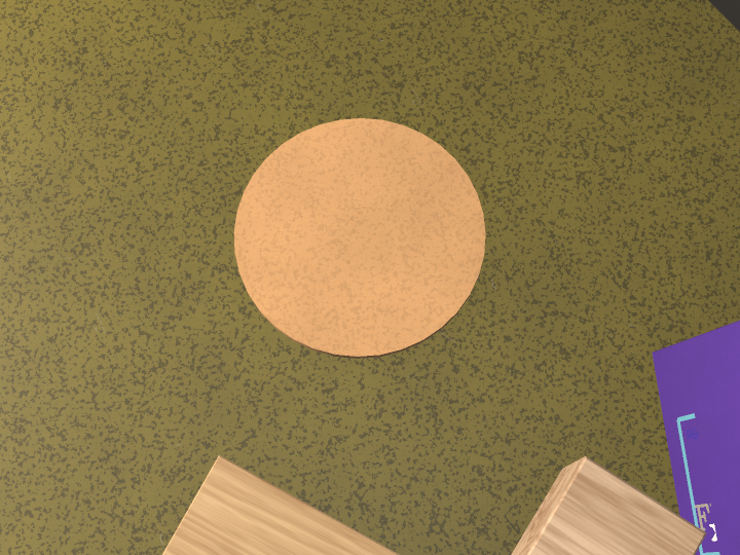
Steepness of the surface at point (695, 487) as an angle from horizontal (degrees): 68
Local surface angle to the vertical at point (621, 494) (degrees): 90
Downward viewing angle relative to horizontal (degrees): 73
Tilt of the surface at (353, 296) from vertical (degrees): 90
